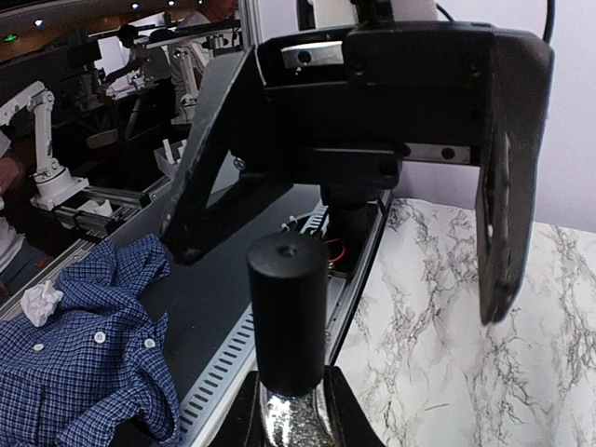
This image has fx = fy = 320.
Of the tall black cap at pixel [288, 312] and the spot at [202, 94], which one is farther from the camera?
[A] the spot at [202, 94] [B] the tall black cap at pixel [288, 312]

A

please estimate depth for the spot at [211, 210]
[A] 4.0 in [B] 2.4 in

A

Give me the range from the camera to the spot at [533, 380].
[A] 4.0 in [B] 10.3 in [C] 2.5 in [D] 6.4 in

B

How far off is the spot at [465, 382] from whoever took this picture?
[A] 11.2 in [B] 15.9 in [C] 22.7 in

A

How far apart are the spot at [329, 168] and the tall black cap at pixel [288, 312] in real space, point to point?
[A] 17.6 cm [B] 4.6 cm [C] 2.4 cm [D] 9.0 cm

D

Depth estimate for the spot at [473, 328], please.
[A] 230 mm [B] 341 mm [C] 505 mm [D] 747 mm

B

